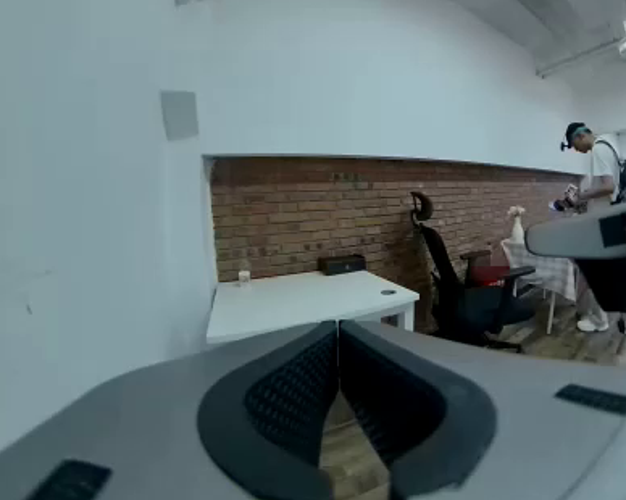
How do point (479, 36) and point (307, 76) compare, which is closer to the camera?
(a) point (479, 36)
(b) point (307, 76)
b
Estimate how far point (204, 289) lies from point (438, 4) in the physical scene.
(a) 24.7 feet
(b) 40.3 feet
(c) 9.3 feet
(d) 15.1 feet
c
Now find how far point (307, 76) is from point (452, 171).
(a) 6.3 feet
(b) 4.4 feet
b
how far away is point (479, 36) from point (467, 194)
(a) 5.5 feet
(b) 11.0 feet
a
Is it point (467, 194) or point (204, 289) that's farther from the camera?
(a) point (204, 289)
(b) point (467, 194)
b
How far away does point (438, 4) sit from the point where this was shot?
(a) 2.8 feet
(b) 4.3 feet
b
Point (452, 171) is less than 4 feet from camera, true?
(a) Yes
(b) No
b
